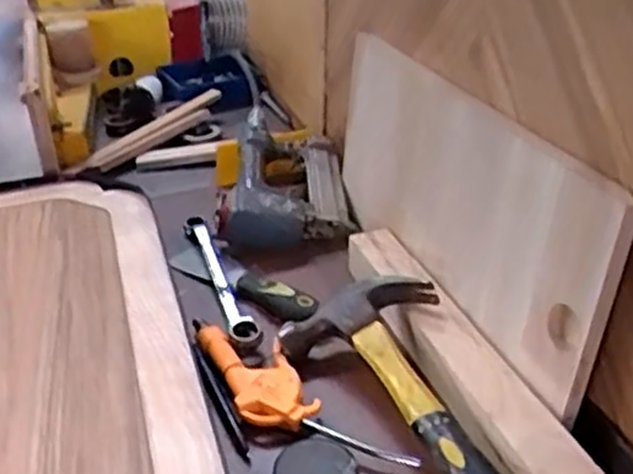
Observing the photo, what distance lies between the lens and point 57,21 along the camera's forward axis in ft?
3.726

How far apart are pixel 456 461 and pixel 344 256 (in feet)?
0.986

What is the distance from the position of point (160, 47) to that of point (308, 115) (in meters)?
0.311

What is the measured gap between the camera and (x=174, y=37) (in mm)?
1210

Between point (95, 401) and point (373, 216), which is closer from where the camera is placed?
point (95, 401)

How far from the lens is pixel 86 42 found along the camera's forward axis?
1133 millimetres

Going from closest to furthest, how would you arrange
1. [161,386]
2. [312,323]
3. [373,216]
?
1. [161,386]
2. [312,323]
3. [373,216]

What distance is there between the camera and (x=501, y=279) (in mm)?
585

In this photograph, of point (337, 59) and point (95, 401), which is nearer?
point (95, 401)

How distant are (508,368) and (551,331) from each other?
5.4 centimetres

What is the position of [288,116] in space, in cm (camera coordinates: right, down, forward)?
(-4.1, -17.5, 112.2)

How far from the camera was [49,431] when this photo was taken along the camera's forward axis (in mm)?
535

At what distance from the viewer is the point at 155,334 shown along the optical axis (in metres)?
0.622

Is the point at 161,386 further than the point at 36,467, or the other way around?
the point at 161,386

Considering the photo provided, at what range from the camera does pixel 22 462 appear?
20.07 inches

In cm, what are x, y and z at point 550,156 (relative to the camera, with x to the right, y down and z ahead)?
(15.5, -5.4, 52.3)

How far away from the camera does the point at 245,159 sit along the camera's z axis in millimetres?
873

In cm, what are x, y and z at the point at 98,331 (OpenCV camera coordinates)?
(-18.2, 7.9, 62.6)

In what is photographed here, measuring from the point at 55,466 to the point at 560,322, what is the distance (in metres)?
0.357

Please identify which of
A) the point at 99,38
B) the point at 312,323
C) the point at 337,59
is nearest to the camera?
the point at 312,323

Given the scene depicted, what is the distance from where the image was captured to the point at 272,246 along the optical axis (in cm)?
80.2

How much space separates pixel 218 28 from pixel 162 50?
20.2 centimetres

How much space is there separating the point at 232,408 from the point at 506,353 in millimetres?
212
